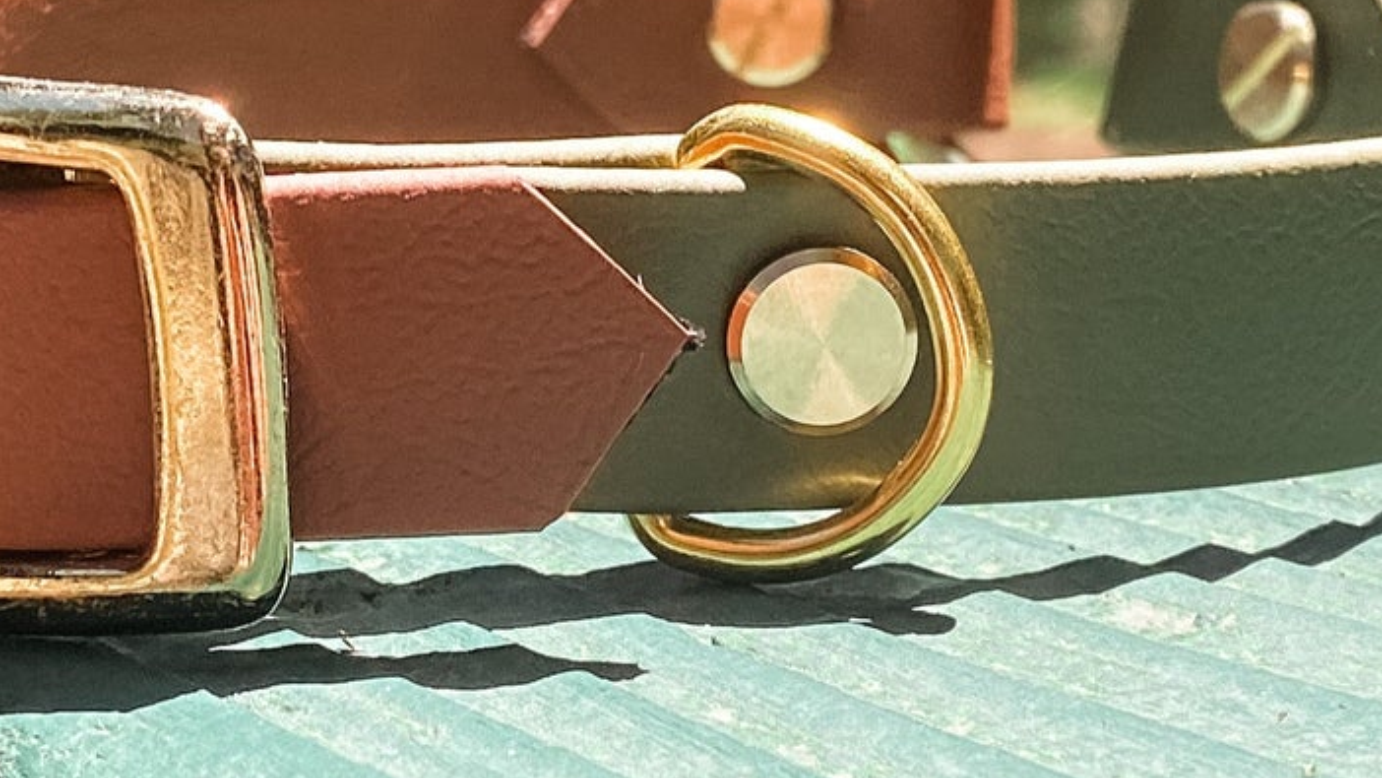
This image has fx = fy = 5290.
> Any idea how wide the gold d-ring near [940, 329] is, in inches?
0.9 in.
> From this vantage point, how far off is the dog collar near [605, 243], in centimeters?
31.8 cm.
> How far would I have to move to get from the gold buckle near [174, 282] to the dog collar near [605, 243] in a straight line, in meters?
0.030 m.
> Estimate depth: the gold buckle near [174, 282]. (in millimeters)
301 mm.
